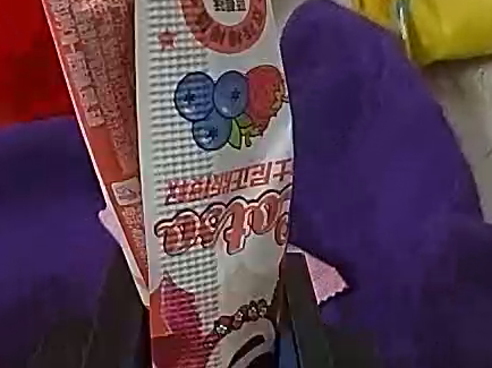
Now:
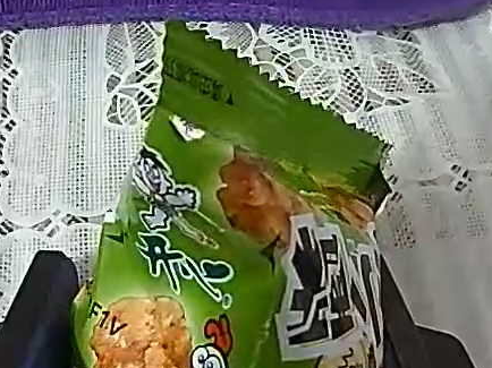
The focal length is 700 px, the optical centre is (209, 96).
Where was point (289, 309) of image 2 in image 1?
out of view
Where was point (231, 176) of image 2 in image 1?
out of view
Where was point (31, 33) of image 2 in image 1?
out of view
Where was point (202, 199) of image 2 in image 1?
out of view
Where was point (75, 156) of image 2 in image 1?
out of view
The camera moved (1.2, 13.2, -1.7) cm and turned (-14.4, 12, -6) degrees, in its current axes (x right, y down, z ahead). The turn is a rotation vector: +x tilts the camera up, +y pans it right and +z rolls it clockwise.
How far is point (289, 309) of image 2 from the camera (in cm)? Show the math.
In image 1: out of view, so can't triangulate
Depth: about 8.6 cm
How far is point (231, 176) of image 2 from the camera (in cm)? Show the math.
In image 1: out of view, so can't triangulate
Depth: about 9.1 cm
